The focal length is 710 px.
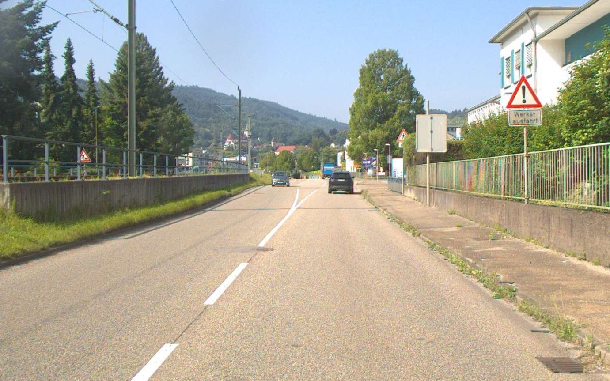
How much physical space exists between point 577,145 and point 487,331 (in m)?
8.44

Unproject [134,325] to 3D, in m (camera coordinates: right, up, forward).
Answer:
(-1.73, -1.31, 7.40)

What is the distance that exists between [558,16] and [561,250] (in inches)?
839

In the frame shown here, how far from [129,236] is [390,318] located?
1125 cm

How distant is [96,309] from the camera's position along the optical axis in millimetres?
8247

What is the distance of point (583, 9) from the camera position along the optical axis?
25.5 metres

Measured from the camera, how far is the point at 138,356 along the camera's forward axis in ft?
20.0

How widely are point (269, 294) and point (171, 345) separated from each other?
294 cm

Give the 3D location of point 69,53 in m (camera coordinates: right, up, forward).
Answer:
(-25.83, 14.44, 79.82)

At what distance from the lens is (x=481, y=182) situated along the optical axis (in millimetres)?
21125

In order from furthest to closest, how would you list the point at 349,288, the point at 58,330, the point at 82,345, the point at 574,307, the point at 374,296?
1. the point at 349,288
2. the point at 374,296
3. the point at 574,307
4. the point at 58,330
5. the point at 82,345

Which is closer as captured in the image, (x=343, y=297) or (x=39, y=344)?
(x=39, y=344)

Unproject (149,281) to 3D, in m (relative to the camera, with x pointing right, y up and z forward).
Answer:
(-2.22, -1.25, 10.42)

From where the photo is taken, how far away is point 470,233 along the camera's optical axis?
17.3m

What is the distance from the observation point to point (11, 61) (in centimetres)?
5442

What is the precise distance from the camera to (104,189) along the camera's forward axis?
2200 centimetres

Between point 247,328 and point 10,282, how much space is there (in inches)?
188

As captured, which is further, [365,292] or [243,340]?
[365,292]

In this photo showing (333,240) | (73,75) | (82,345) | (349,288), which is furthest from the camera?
(73,75)

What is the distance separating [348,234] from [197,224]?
17.7ft

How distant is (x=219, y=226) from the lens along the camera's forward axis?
2099cm

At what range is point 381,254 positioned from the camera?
45.3 ft

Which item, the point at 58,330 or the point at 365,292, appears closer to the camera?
the point at 58,330
